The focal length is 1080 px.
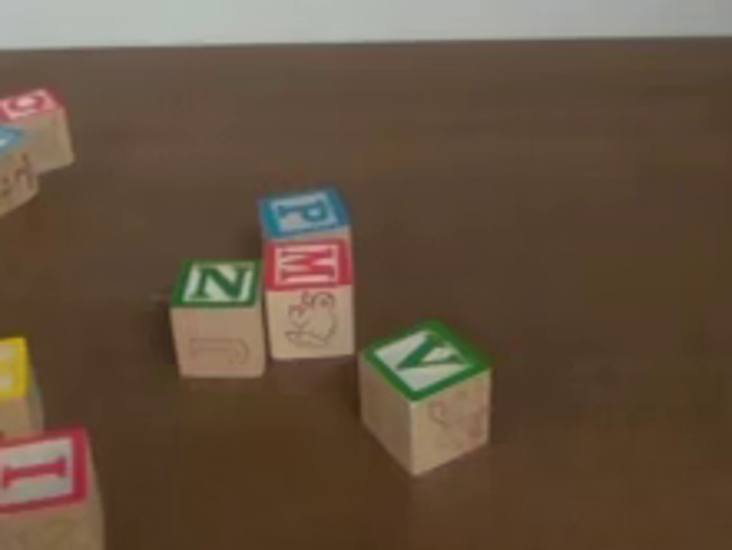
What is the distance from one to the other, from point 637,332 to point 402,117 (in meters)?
0.190

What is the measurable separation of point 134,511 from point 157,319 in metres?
0.096

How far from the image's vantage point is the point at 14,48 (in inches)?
25.01

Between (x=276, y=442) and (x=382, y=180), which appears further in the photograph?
(x=382, y=180)

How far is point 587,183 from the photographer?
48.2cm

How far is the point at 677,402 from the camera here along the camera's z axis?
36.8 centimetres

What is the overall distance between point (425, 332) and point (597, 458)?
64 mm

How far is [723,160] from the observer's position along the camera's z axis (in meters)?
0.494

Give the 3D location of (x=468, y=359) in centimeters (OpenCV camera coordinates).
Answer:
(3.0, 2.5, 33.8)

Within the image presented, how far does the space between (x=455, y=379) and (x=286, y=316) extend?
73 mm

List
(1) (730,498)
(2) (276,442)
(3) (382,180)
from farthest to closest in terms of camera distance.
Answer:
(3) (382,180)
(2) (276,442)
(1) (730,498)

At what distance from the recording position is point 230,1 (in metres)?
0.612

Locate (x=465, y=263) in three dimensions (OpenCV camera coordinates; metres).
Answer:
(0.038, -0.006, 0.434)

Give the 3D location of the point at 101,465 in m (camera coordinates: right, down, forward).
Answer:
(-0.086, 0.061, 0.349)

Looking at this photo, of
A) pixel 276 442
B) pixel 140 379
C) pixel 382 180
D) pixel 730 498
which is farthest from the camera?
pixel 382 180

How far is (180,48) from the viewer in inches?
24.56

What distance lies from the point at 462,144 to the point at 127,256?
6.67 inches

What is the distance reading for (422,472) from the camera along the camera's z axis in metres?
0.344

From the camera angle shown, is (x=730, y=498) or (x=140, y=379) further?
(x=140, y=379)

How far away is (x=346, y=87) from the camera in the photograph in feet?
1.875

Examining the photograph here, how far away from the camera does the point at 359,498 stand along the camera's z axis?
0.335 m

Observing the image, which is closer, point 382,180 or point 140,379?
point 140,379

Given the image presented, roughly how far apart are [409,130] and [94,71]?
0.648 feet
